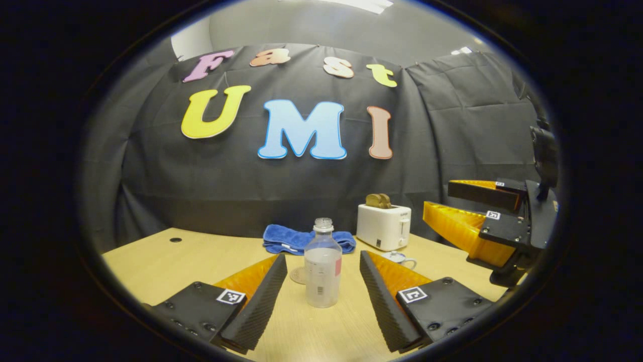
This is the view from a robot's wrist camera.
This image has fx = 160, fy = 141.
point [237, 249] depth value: 503 mm
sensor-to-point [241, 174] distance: 634 mm
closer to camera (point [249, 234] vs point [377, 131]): point [249, 234]
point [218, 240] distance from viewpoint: 550 mm
